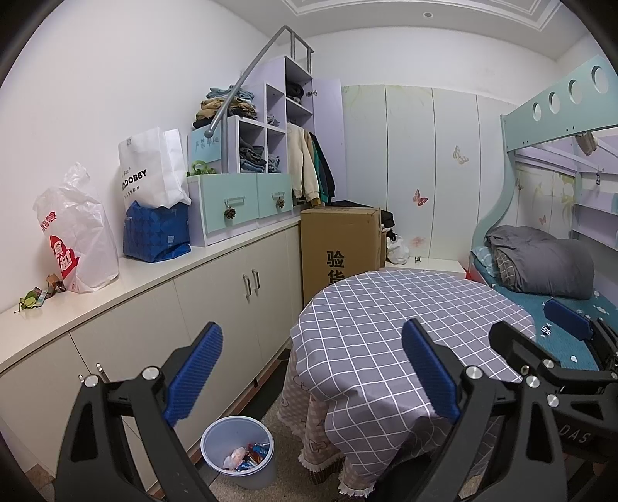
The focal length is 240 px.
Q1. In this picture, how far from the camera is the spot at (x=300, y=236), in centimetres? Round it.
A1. Around 146 cm.

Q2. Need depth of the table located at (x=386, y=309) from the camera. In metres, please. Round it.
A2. Approximately 0.53 m.

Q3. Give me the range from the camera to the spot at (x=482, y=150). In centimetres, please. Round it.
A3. I'd say 138 cm.

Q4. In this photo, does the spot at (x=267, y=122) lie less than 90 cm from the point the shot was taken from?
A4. no

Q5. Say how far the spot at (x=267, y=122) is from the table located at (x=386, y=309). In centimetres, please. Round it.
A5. Roughly 128 cm.

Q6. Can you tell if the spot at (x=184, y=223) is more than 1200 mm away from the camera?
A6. no

